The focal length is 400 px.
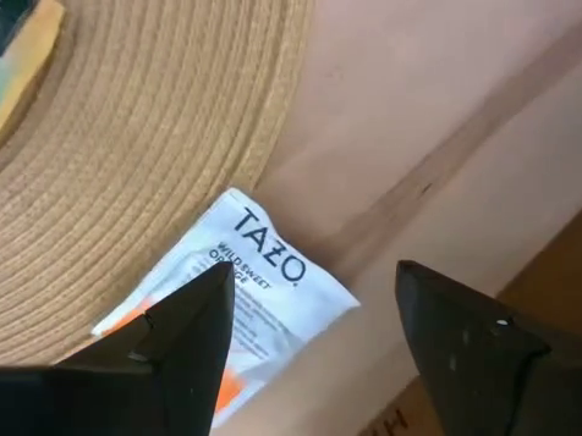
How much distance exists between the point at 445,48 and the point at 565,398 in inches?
5.00

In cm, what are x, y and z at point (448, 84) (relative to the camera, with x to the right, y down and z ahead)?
(5.8, -4.9, 14.6)

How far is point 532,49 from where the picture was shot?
0.478ft

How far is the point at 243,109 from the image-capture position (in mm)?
143

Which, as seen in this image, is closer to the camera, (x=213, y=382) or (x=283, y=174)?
(x=213, y=382)

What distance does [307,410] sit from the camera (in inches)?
6.81

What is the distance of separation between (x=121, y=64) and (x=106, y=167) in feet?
0.121

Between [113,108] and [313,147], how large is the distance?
73mm

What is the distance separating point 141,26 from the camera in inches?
5.26

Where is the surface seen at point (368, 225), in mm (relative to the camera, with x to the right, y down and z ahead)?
(30, 3, 155)

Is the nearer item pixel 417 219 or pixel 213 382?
pixel 213 382

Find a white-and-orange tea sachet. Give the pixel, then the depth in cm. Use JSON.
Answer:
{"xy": [252, 302], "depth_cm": 15.2}

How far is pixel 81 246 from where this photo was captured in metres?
0.150

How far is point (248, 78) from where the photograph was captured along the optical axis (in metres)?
0.140

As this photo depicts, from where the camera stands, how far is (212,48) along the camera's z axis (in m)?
0.137

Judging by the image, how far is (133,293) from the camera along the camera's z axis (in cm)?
14.6
